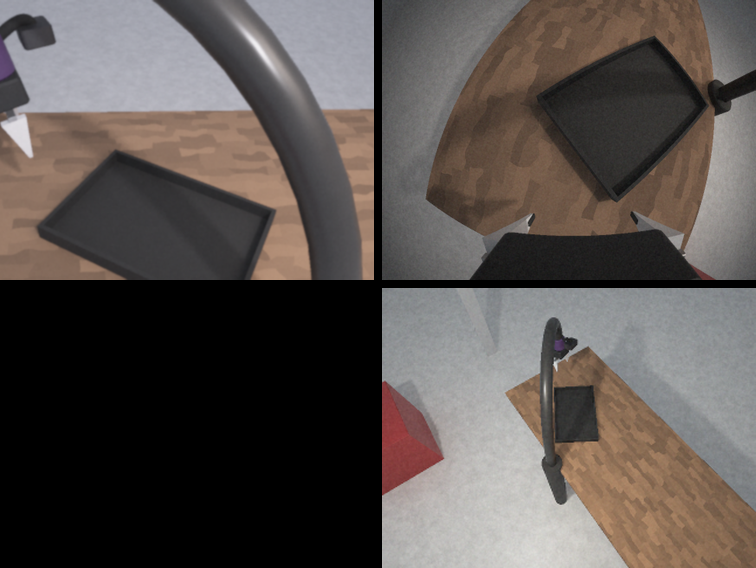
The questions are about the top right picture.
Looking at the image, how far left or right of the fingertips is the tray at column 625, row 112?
Right: 7.3 centimeters
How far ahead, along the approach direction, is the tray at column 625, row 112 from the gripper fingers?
~15.2 centimeters
